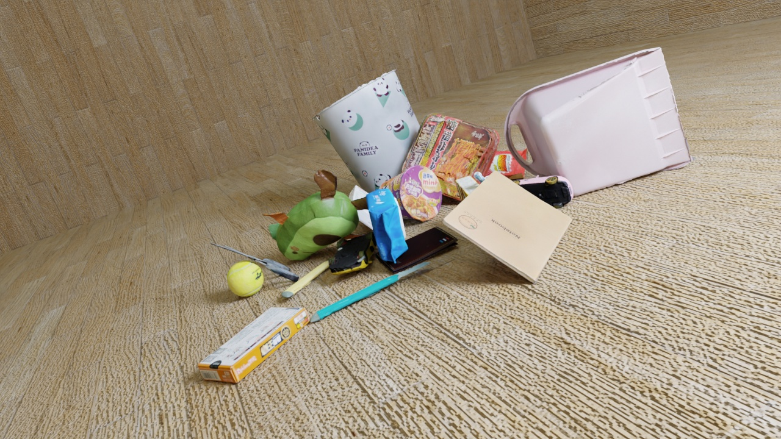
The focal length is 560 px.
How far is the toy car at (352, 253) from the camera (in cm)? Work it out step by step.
Opposite edges: (330, 261), (375, 250)
True span across the view: about 8.1 cm
Span in the image = sqrt((375 - 330)^2 + (261 - 250)^2) = 46 px
Depth = focal length * true span / span in the image = 560 * 8.1 / 46 = 98.6 cm
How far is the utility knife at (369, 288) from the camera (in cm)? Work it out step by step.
Opposite edges: (309, 320), (429, 262)
True span across the view: about 20.2 cm
Span in the image = sqrt((429 - 309)^2 + (320 - 262)^2) = 133 px
Depth = focal length * true span / span in the image = 560 * 20.2 / 133 = 85.1 cm
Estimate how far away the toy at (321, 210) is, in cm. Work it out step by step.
Opposite edges: (289, 259), (364, 198)
True span across the view: about 18.3 cm
Span in the image = sqrt((364 - 289)^2 + (259 - 198)^2) = 97 px
Depth = focal length * true span / span in the image = 560 * 18.3 / 97 = 105.6 cm
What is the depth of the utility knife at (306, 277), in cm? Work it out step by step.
Opposite edges: (282, 297), (329, 262)
True span across the view: about 10.4 cm
Span in the image = sqrt((329 - 282)^2 + (297 - 262)^2) = 59 px
Depth = focal length * true span / span in the image = 560 * 10.4 / 59 = 98.7 cm
